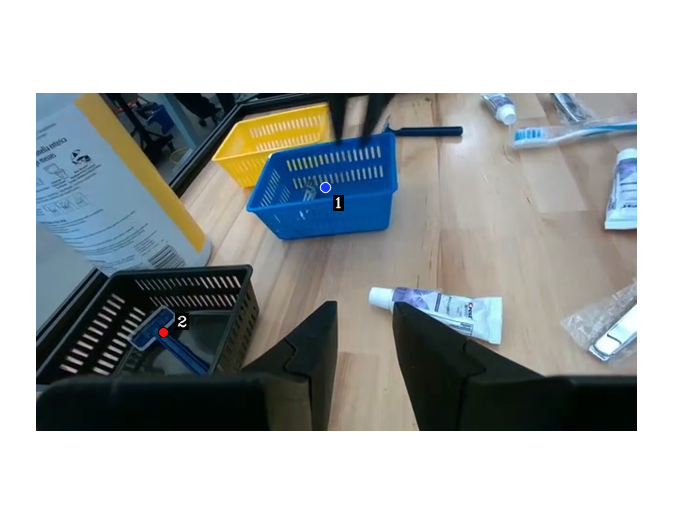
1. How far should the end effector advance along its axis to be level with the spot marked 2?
The spot marked 2 is 145mm ahead.
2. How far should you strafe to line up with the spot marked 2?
Around 174mm to the left.
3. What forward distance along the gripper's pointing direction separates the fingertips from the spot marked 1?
Close to 305mm.
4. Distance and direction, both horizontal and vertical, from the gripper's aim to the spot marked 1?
Approximately 28mm to the left and 16mm up.
